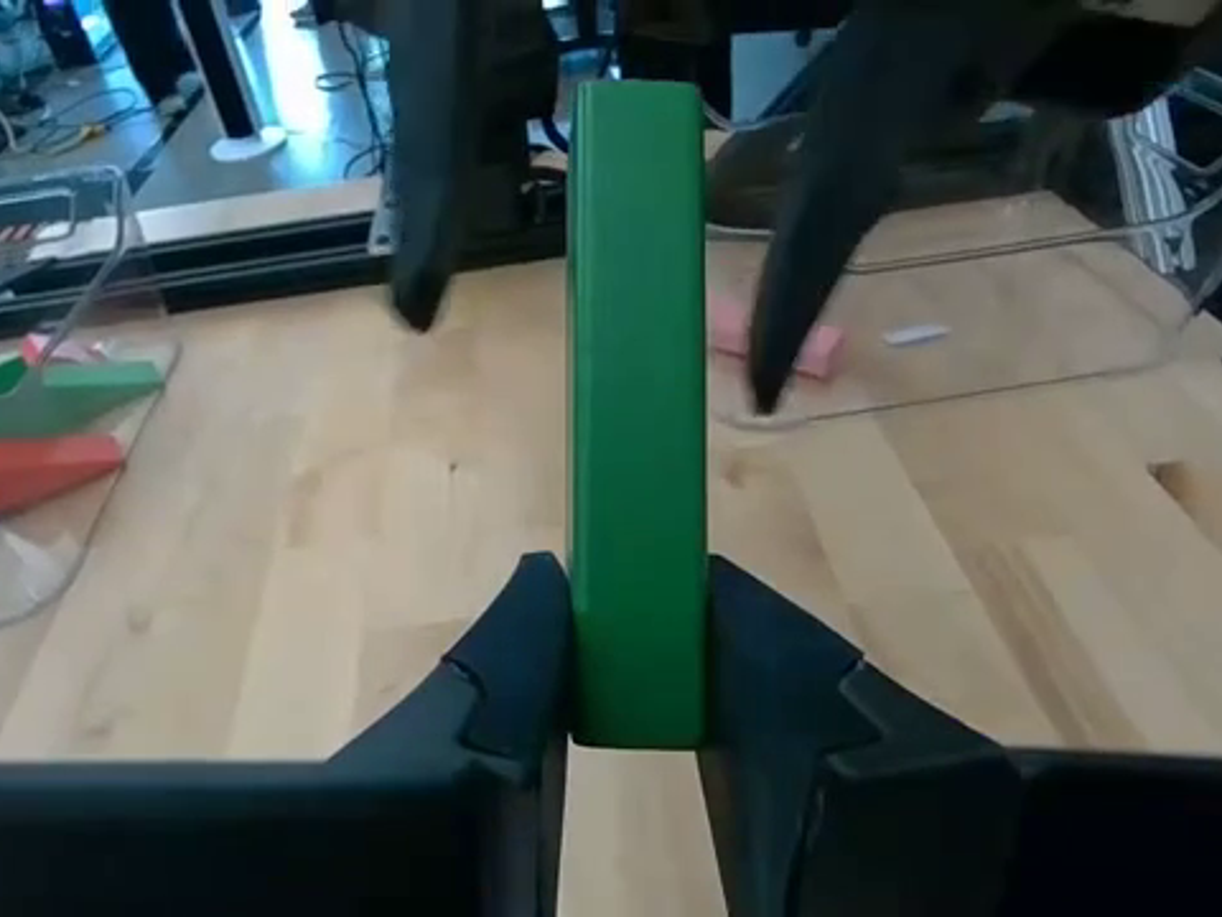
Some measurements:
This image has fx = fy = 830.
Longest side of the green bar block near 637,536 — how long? approximately 3.0 inches
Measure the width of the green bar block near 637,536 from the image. approximately 0.6 inches
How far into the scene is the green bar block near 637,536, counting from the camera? approximately 3.5 inches
